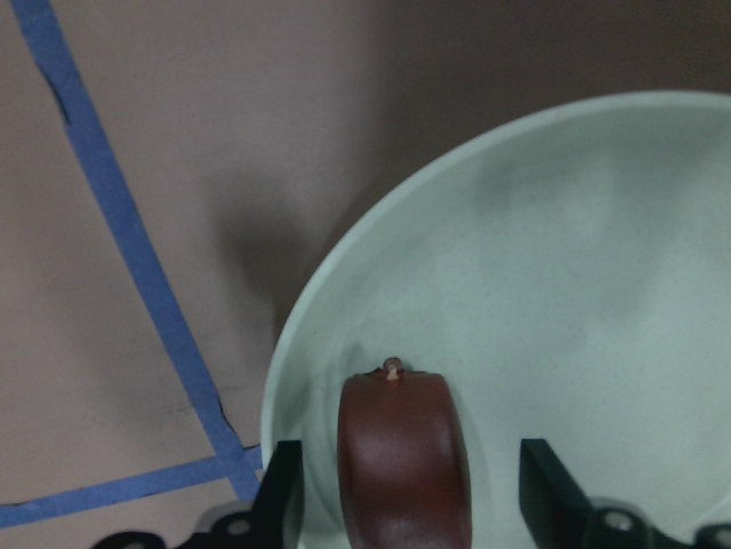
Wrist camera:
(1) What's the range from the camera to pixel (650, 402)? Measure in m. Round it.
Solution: 0.18
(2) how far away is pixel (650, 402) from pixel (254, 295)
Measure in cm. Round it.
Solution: 13
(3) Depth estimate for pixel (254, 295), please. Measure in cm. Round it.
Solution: 16
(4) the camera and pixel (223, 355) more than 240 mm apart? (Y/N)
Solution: N
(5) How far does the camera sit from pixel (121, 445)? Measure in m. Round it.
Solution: 0.18
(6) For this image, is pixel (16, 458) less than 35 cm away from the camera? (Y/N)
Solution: Y
